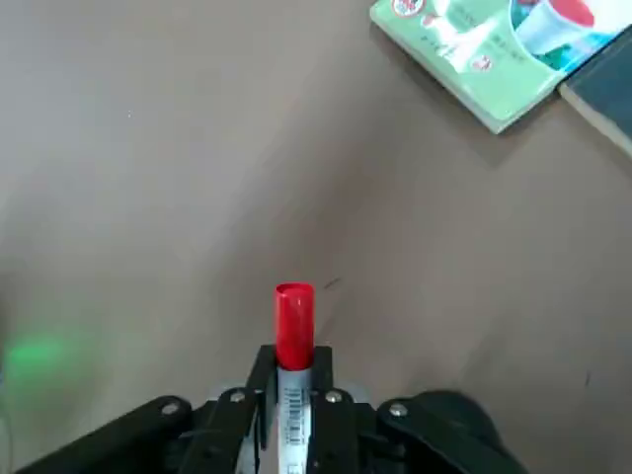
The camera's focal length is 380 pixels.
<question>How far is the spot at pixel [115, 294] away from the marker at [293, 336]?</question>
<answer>13.4 inches</answer>
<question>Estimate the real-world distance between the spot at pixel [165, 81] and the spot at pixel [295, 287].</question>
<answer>15.2 inches</answer>
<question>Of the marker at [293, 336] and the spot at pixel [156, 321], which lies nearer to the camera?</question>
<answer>The marker at [293, 336]</answer>
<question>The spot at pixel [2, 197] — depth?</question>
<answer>19.1 inches</answer>
